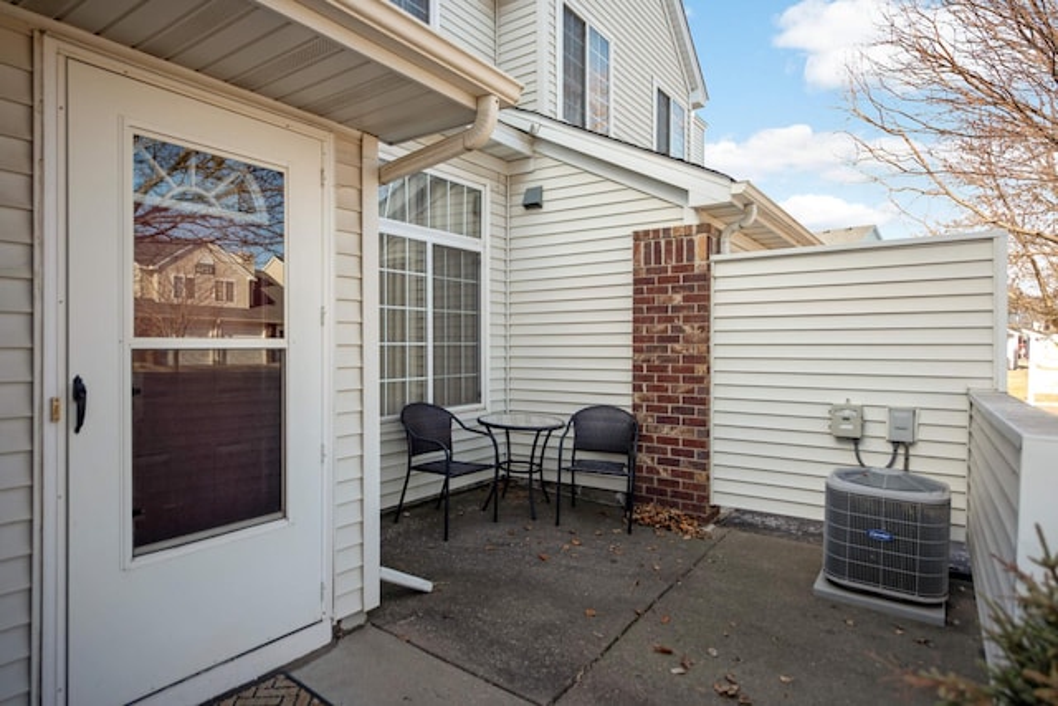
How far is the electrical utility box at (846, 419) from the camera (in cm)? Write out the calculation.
Edge pixels: (847, 402), (847, 439)
Actual size ≈ 24.0 cm
Apparent size = 439 − 402 = 37 px
Focal length ≈ 590 px
Depth = focal length × actual size / apparent size = 590 × 24.0 / 37 = 382.7 cm
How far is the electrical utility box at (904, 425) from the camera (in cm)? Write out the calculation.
Edge pixels: (902, 407), (902, 443)
Actual size ≈ 22.6 cm
Apparent size = 443 − 407 = 36 px
Depth = focal length × actual size / apparent size = 590 × 22.6 / 36 = 370.4 cm
